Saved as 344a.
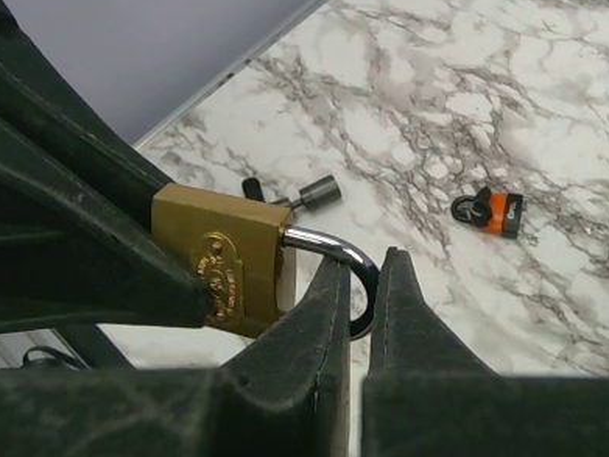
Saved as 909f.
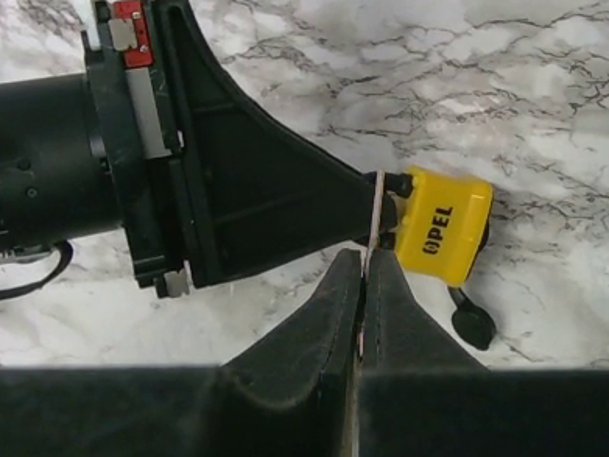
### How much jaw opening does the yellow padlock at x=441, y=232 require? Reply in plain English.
roughly 3.8 centimetres

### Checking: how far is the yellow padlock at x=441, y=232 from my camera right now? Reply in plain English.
Approximately 26.6 centimetres.

